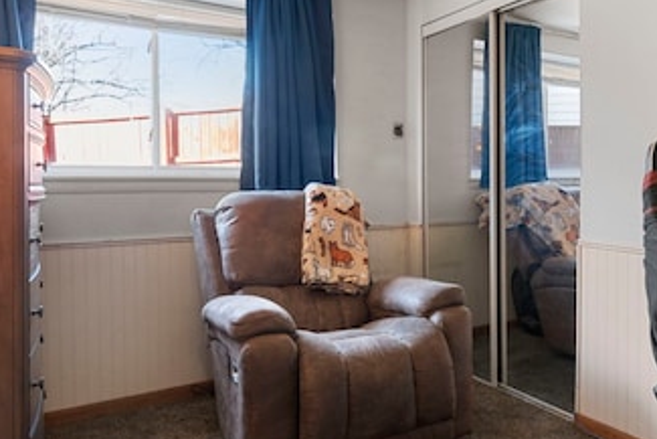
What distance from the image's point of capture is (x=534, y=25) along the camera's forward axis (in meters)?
2.74

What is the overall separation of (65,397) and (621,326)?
252 centimetres

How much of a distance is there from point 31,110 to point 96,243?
1.20 m

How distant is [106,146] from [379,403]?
1921mm

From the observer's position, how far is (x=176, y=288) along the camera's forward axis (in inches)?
123

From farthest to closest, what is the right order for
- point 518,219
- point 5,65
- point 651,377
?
point 518,219 > point 651,377 > point 5,65

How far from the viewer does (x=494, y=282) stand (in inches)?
118

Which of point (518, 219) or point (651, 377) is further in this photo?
point (518, 219)

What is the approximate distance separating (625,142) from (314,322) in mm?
1574

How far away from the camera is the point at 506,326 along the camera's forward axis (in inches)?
117

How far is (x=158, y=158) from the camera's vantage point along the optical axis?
319 cm

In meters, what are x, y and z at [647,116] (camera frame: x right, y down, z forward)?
(1.26, -0.40, 2.03)

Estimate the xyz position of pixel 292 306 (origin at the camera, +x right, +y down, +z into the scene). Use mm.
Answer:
(-139, 389, 2685)

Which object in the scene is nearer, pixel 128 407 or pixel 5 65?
pixel 5 65

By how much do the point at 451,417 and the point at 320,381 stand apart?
60 cm

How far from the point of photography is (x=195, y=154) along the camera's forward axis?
326cm

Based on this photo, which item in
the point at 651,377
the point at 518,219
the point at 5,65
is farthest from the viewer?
the point at 518,219

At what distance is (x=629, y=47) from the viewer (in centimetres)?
208

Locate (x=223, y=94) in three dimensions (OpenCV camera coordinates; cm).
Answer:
(-55, -71, 329)

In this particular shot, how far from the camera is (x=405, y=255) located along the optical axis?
361 centimetres

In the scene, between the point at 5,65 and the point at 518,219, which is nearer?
the point at 5,65

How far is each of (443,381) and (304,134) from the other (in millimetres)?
1639

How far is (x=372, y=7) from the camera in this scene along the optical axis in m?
3.49
